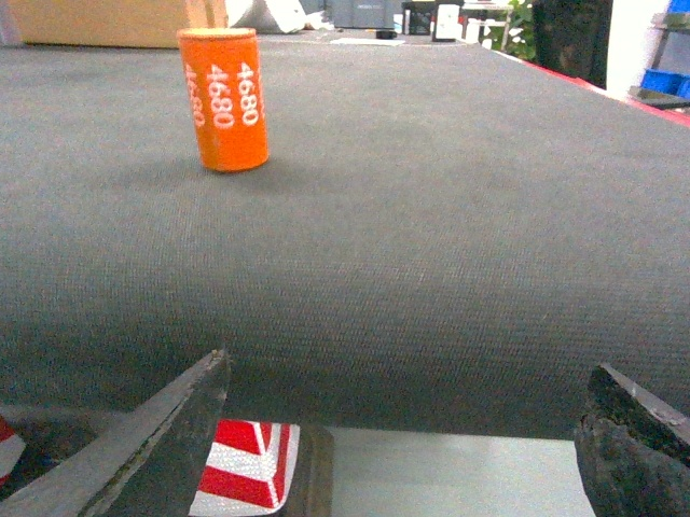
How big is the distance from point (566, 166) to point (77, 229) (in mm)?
312

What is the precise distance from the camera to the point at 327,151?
0.329 metres

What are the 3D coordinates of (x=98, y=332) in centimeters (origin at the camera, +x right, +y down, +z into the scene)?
(-10.9, 2.7, 18.5)

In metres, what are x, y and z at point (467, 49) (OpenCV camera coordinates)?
(0.324, -0.624, 1.221)

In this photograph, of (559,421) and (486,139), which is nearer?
(559,421)

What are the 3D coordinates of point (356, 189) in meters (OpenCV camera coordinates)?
(0.002, -0.049, 0.264)

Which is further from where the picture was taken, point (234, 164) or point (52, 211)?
point (234, 164)

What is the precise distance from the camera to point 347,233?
0.705 feet

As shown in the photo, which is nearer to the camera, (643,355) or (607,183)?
(643,355)

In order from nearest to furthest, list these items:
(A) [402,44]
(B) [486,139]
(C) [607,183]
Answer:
(C) [607,183] < (B) [486,139] < (A) [402,44]

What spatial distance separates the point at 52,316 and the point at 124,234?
49mm

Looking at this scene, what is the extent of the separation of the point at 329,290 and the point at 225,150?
14.0 cm

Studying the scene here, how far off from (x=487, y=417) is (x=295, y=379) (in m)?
0.089

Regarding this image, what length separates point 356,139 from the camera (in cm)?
35.8

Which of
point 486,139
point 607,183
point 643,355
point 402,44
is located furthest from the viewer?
point 402,44

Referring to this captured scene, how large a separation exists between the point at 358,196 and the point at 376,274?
0.247ft

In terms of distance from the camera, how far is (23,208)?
0.769 feet

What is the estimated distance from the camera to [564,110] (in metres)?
0.484

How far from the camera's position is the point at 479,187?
0.269m

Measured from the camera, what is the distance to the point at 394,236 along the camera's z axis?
0.701ft

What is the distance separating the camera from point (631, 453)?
0.080 m

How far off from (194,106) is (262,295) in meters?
0.152

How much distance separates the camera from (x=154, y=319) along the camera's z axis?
185mm
